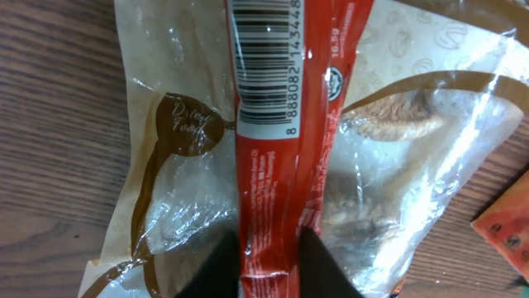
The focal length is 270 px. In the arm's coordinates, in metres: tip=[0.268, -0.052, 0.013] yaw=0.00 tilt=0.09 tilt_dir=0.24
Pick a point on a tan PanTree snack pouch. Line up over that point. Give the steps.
Tan PanTree snack pouch: pixel (436, 106)
Where the gripper would land: (262, 244)
Gap right in the image ≈ 0.065 m
Gap up in the image ≈ 0.045 m
Image right, in the arm's axes = (cos(yaw), sin(yaw)) = (cos(0.00), sin(0.00)) = (1.000, 0.000)
Image up, in the arm's axes = (-sin(yaw), cos(yaw)) = (0.000, 1.000)
Move = gap right × image right + gap up × image up = 0.065 × (1.000, 0.000) + 0.045 × (0.000, 1.000) = (0.065, 0.045) m
New position = tip + move = (0.268, -0.052) + (0.065, 0.045) = (0.333, -0.007) m
Distance to move = √(0.065² + 0.045²) = 0.079 m
Lined up to begin with (within 0.02 m)? 0.079 ≥ 0.02, so no
